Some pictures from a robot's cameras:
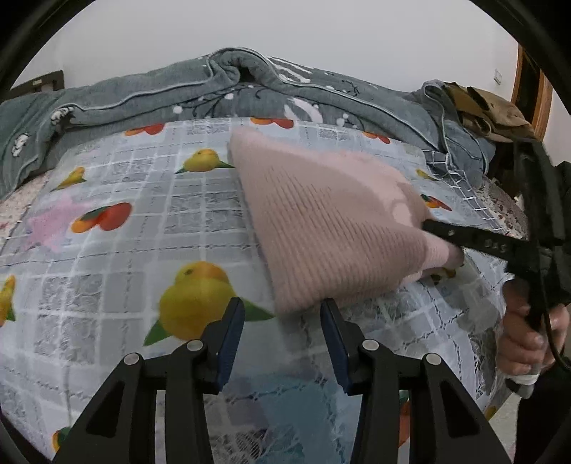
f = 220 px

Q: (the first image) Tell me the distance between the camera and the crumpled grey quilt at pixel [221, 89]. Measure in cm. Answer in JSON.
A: {"estimate_cm": 36.5}
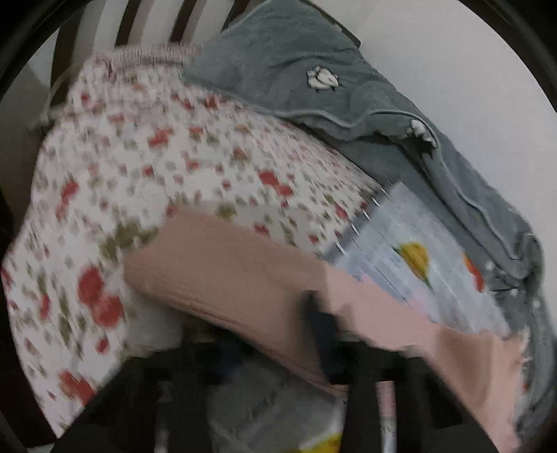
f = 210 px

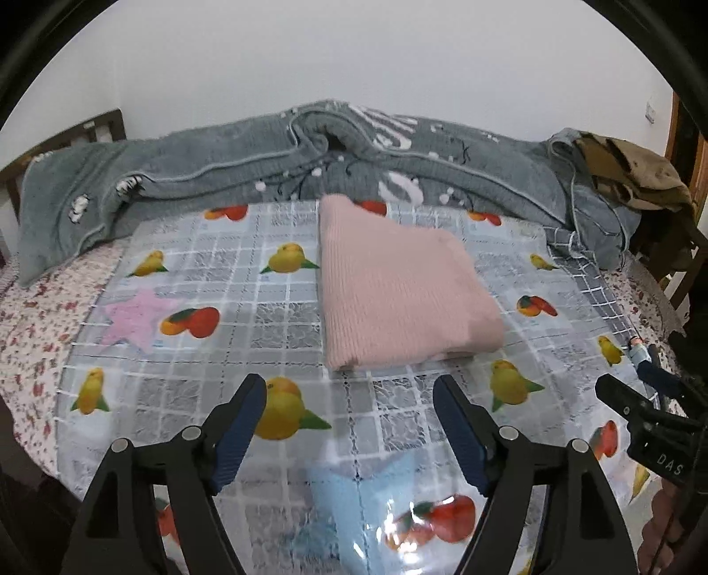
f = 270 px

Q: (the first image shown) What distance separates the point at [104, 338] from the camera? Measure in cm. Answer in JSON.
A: {"estimate_cm": 10.2}
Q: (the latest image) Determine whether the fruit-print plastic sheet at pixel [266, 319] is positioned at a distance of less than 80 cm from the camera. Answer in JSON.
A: {"estimate": true}
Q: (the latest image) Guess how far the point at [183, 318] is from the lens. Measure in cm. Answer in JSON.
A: {"estimate_cm": 29.7}
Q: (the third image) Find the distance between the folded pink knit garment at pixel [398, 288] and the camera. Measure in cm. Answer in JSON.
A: {"estimate_cm": 30.5}
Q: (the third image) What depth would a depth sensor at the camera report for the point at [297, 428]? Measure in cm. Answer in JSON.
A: {"estimate_cm": 22.0}
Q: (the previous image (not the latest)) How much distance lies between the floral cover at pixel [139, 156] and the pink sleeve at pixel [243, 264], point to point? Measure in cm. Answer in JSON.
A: {"estimate_cm": 13.2}
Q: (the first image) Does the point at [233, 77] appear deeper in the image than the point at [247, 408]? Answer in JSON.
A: {"estimate": true}
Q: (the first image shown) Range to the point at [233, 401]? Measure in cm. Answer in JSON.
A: {"estimate_cm": 10.0}
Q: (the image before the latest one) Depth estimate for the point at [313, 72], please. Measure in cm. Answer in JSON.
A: {"estimate_cm": 29.7}
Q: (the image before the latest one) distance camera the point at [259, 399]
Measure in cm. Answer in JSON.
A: {"estimate_cm": 8.3}
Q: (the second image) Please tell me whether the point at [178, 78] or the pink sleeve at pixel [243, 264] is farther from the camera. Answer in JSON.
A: {"estimate": "point at [178, 78]"}
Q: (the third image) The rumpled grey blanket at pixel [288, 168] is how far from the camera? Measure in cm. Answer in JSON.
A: {"estimate_cm": 46.2}
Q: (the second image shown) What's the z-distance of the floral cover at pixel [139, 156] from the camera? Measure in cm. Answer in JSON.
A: {"estimate_cm": 14.4}
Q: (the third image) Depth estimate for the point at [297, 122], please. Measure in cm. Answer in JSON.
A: {"estimate_cm": 43.9}
